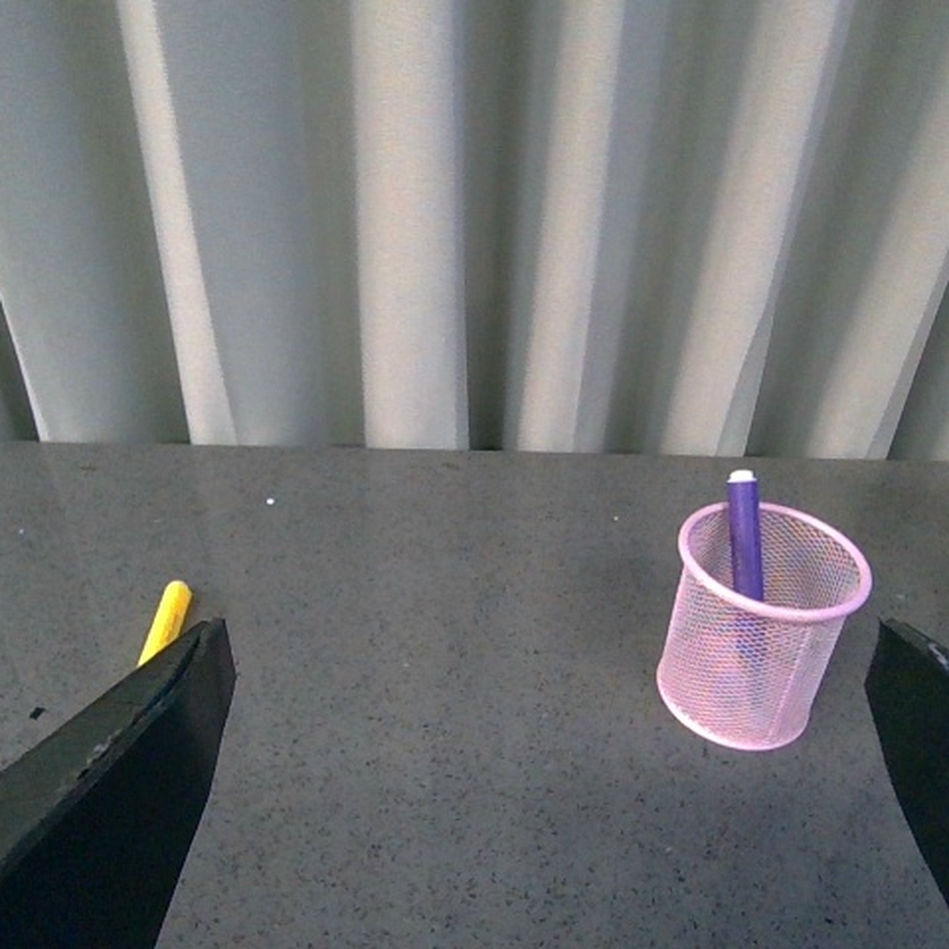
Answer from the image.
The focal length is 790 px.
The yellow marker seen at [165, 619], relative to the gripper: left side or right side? My answer: left.
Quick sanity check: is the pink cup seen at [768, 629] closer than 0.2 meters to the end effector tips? no
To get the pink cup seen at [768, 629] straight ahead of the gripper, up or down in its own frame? For pointing at the pink cup seen at [768, 629], the required vertical shift in the tool frame is down.
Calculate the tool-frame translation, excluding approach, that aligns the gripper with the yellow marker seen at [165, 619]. You'd move 7.3 inches to the left and 8.8 inches down.
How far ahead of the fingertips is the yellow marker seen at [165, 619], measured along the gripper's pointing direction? 10.9 inches along the approach axis.
